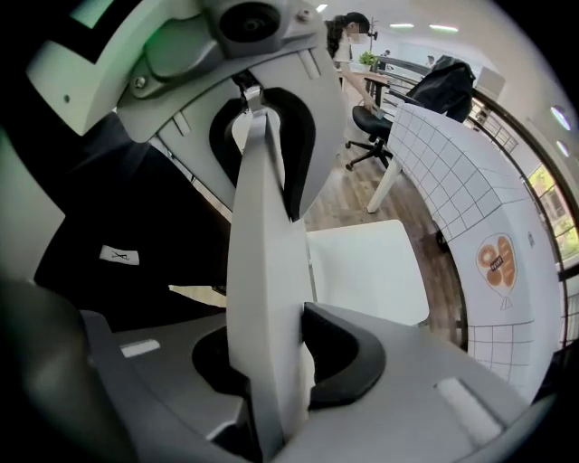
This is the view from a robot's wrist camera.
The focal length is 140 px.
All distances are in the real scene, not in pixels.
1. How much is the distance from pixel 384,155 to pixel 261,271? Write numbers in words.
one hundred eighty-one centimetres
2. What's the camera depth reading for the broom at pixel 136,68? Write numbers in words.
not in the image
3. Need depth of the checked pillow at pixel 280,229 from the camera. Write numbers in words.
no checked pillow in this image
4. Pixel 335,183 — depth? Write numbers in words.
one hundred thirty-one centimetres
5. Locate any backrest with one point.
262,271
